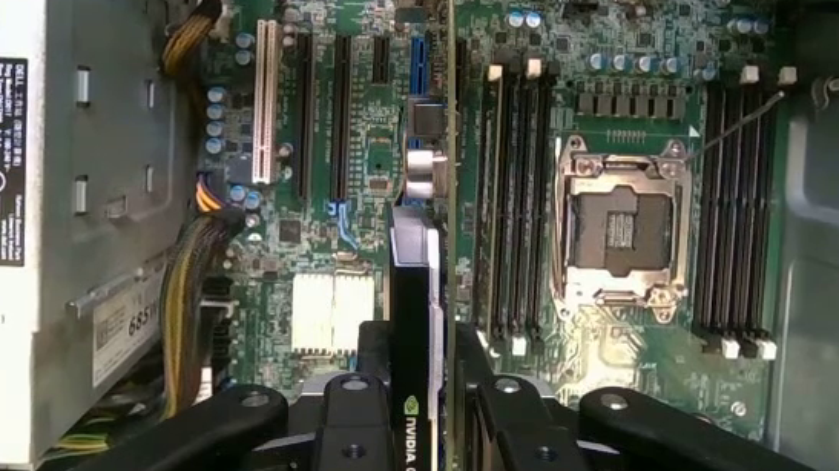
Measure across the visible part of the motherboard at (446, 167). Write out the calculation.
Real size ≈ 32.0 cm
Endpoints: (199, 153), (780, 187)
Size in the image = √((780 − 199)² + (187 − 153)²) = 582 px
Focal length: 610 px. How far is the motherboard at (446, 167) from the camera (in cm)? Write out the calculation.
Distance = focal length × real size / size in the image = 610 × 32.0 / 582 = 33.5 cm
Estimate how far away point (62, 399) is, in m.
0.211
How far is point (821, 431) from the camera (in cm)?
30.2
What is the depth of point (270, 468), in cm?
10.2
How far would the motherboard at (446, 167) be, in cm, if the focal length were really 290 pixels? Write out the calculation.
Distance = focal length × real size / size in the image = 290 × 32.0 / 582 = 15.9 cm
